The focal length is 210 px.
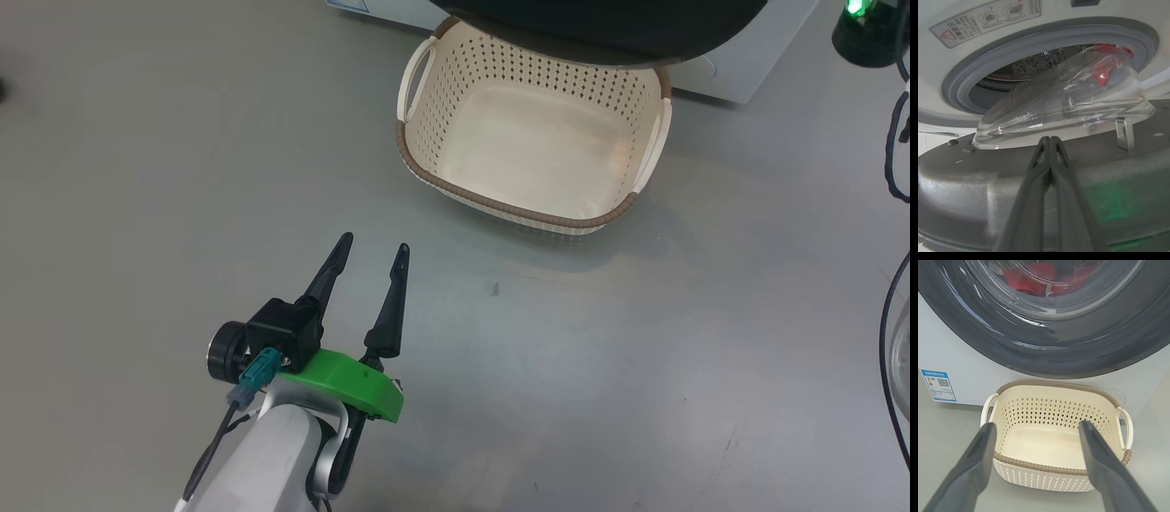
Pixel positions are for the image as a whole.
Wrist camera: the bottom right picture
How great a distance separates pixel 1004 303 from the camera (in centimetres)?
38.5

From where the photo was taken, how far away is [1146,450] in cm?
57.9

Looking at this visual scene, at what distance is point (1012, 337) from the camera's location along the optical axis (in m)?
0.396

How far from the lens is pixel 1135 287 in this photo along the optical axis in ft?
1.149

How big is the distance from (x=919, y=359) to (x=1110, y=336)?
1.393 feet

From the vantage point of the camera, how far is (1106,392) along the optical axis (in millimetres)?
538

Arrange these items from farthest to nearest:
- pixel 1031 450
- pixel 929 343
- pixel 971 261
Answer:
1. pixel 1031 450
2. pixel 929 343
3. pixel 971 261

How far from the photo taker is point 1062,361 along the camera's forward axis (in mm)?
384

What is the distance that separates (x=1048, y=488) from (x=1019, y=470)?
0.348 ft

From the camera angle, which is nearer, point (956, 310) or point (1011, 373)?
point (956, 310)

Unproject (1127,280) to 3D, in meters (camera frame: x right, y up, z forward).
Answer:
(0.140, 0.177, 0.374)

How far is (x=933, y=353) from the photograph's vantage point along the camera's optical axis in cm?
47.8

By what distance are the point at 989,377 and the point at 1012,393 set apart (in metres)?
0.072

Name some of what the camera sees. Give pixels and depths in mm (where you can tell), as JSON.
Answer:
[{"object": "red clothes", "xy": [1035, 278], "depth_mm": 424}, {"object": "blue label", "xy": [939, 385], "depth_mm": 543}, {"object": "basket", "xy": [1017, 461]}, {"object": "washing machine door", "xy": [1103, 338], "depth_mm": 385}]

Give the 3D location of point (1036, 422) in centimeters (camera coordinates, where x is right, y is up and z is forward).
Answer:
(-2.0, -10.4, 58.3)

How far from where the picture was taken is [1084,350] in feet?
1.305

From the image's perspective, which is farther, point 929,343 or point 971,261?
point 929,343

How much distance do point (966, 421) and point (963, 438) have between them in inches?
2.19
